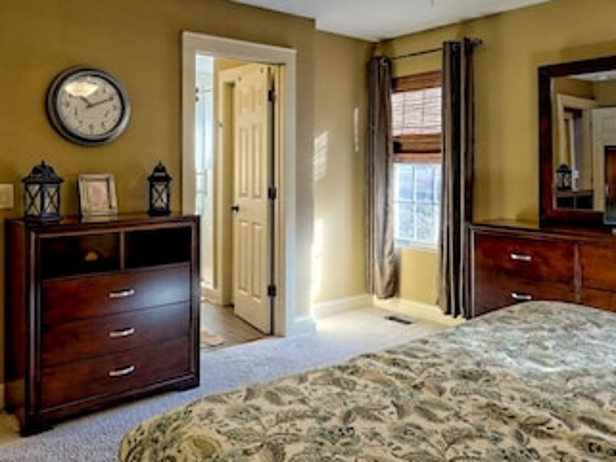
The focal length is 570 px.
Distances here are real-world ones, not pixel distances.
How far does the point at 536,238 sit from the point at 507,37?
1.68 meters

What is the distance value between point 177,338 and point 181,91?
1605 mm

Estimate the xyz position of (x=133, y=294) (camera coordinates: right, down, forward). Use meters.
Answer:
(-0.95, 0.33, 3.31)

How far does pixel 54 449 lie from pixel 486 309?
8.69ft

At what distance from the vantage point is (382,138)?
16.8ft

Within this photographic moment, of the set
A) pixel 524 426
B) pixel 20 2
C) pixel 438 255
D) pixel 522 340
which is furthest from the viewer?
pixel 438 255

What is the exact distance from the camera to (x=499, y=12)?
423 centimetres

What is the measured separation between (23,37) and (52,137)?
1.91 ft

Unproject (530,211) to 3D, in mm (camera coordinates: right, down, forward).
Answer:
(1686, -152, 4232)

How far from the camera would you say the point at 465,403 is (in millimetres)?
1534

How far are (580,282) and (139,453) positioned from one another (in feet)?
9.10

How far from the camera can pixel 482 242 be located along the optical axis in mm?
3914

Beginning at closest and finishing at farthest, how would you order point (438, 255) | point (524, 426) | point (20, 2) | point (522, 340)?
point (524, 426)
point (522, 340)
point (20, 2)
point (438, 255)

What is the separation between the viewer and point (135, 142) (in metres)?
3.74

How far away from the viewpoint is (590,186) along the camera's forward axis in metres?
3.78

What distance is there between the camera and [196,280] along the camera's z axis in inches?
138

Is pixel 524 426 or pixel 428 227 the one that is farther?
pixel 428 227

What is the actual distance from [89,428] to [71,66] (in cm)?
203

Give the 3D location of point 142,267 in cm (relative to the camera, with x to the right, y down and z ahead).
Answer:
(-91, 19, 333)

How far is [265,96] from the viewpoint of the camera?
4.52 metres

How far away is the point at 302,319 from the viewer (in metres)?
4.69

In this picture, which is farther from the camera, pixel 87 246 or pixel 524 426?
pixel 87 246

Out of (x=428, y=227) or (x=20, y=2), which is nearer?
(x=20, y=2)
